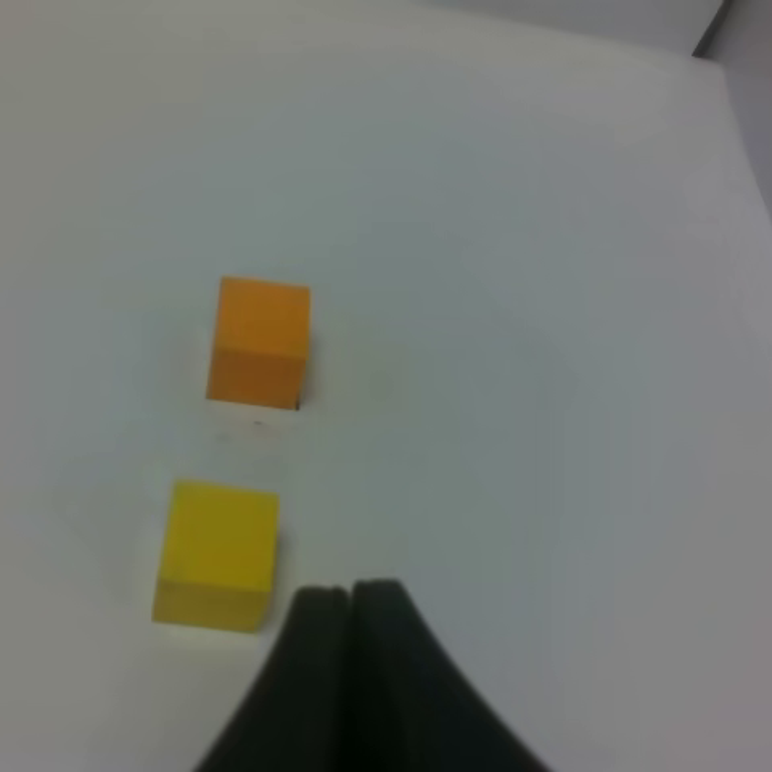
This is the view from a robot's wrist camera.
(1) Want the orange block at pixel (261, 344) farther from the image centre? Push it from which side, right or left?
A. left
B. right
Solution: B.
(2) Suppose the image is cut down the middle and the two halves trade places. Would the yellow cube at pixel (214, 583) then sit in the left-hand half?
A. yes
B. no
Solution: B.
